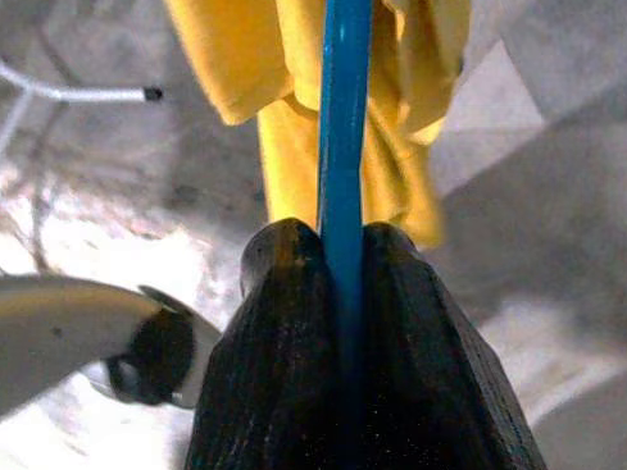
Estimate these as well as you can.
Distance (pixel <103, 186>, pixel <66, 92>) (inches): 8
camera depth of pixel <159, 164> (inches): 37
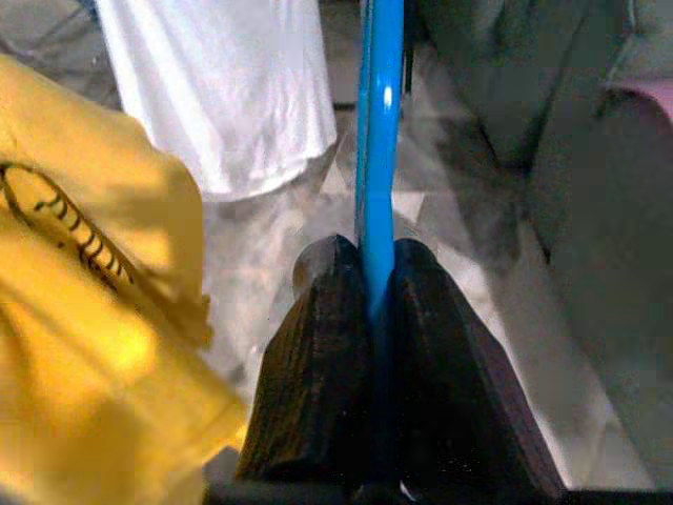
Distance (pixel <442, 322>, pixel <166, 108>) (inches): 25
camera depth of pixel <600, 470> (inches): 25
